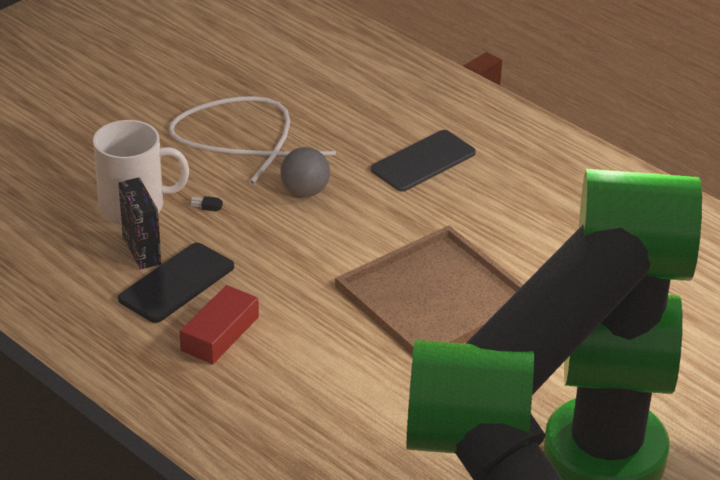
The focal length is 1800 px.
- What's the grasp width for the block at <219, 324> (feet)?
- 0.2 ft
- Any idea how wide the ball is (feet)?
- 0.2 ft
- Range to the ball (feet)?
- 7.8 ft
